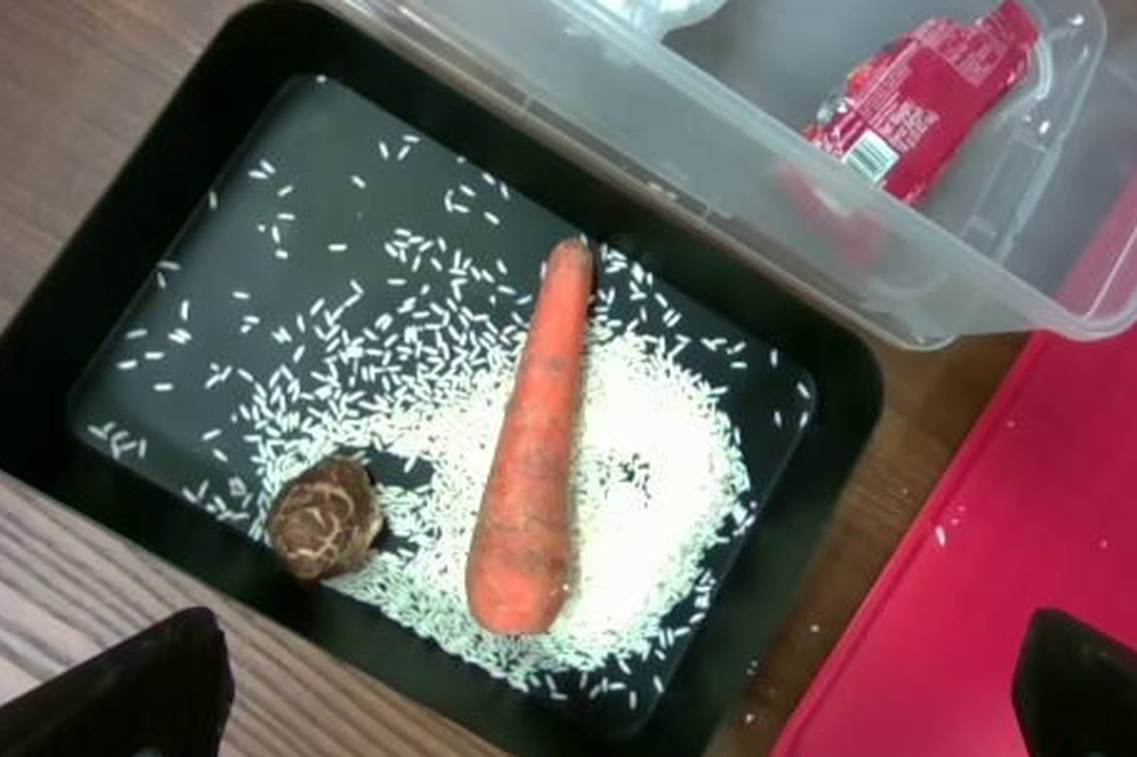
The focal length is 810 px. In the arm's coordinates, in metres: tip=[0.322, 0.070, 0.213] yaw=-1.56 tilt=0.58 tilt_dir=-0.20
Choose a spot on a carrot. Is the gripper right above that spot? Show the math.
Carrot: pixel (518, 563)
Spot straight below the gripper: (546, 521)
Offset right in the image ~ -0.009 m
Offset up in the image ~ -0.014 m
Image right, in the arm's axes = (cos(yaw), sin(yaw)) = (cos(-1.56), sin(-1.56)) = (0.011, -1.000)
Image up, in the arm's axes = (-sin(yaw), cos(yaw)) = (1.000, 0.011)
Move = offset right * image right + offset up * image up = -0.009 * (0.011, -1.000) + (-0.014) * (1.000, 0.011) = (-0.014, 0.009) m
Goal = tip + move = (0.322, 0.070) + (-0.014, 0.009) = (0.308, 0.079) m
Length of the move = sqrt((-0.014)**2 + 0.009**2) = 0.017 m
Lined up (within 0.02 m)? 0.017 < 0.02, so yes
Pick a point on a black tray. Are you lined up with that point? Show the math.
Black tray: pixel (263, 103)
Spot straight below the gripper: (546, 521)
Offset right in the image ~ -0.111 m
Offset up in the image ~ 0.155 m
Image right, in the arm's axes = (cos(yaw), sin(yaw)) = (cos(-1.56), sin(-1.56)) = (0.011, -1.000)
Image up, in the arm's axes = (-sin(yaw), cos(yaw)) = (1.000, 0.011)
Move = offset right * image right + offset up * image up = -0.111 * (0.011, -1.000) + 0.155 * (1.000, 0.011) = (0.154, 0.113) m
Goal = tip + move = (0.322, 0.070) + (0.154, 0.113) = (0.476, 0.183) m
Length of the move = sqrt(0.154**2 + 0.113**2) = 0.191 m
Lined up (within 0.02 m)? 0.191 >= 0.02, so no
